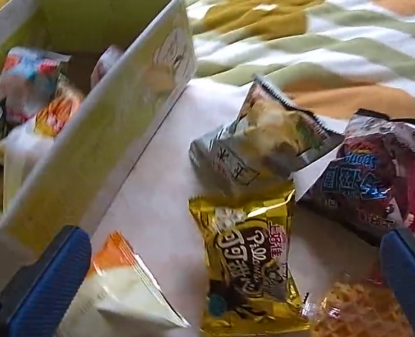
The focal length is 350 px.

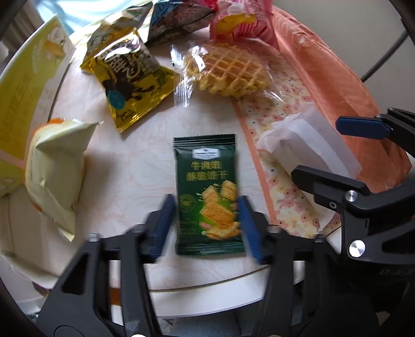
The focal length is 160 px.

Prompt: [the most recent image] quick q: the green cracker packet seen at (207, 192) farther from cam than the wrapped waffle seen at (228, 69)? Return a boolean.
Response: false

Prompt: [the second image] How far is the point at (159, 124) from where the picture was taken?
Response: I'd estimate 147 millimeters.

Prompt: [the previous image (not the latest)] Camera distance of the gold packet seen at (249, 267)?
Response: Maybe 241 millimeters.

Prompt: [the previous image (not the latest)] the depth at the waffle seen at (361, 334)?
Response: About 211 millimeters from the camera.

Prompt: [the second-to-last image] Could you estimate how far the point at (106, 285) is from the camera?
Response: It's roughly 236 millimeters from the lens.

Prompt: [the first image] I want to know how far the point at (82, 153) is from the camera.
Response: It's about 260 millimeters away.

